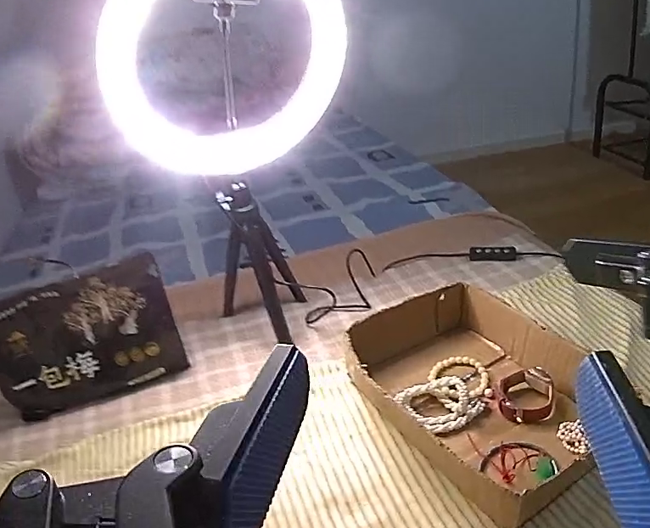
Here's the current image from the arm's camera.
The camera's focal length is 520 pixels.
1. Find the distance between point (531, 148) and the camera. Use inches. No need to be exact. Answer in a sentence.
The camera is 86 inches from point (531, 148).
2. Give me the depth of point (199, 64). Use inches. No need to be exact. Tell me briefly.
About 19 inches from the camera.
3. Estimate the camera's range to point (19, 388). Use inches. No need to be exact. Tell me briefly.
About 20 inches.
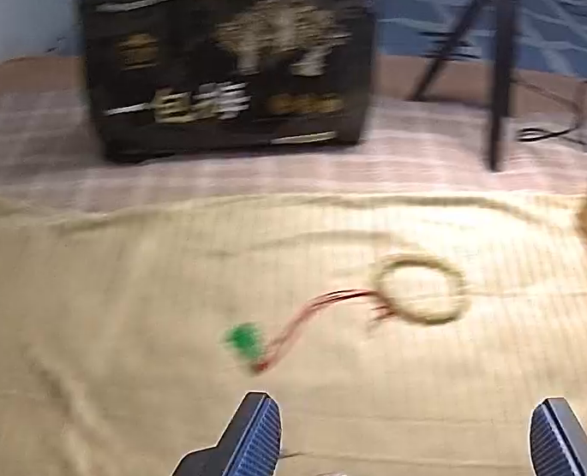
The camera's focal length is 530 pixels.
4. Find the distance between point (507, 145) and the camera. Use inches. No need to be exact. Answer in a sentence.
The camera is 19 inches from point (507, 145).
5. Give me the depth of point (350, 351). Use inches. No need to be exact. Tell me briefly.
About 12 inches from the camera.
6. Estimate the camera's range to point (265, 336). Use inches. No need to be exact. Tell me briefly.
About 12 inches.
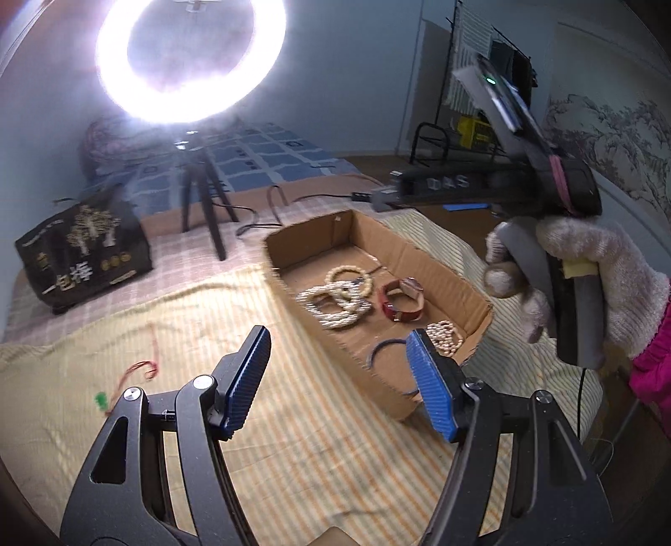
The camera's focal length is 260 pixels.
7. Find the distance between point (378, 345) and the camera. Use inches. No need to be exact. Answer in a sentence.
The camera is 11 inches from point (378, 345).
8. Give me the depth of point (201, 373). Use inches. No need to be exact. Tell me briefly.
About 9 inches from the camera.
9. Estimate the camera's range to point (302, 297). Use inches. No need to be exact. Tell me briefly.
About 12 inches.
